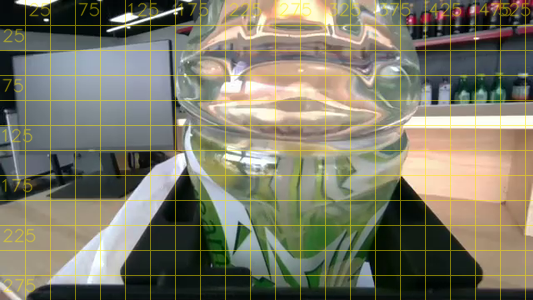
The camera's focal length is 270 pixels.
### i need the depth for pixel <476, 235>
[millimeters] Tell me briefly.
Estimated at 419 mm.

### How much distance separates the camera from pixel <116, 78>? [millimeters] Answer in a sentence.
The camera is 716 mm from pixel <116, 78>.

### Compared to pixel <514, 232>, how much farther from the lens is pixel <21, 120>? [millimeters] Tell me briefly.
by 335 mm

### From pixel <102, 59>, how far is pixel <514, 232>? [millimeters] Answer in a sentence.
It's about 937 mm.

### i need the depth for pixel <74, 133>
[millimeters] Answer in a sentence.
I'd say 749 mm.

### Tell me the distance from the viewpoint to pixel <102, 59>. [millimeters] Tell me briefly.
Around 713 mm.

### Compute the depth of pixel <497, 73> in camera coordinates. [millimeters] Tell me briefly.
Approximately 1614 mm.

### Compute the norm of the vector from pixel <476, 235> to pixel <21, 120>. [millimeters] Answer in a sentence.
That's roughly 1080 mm.

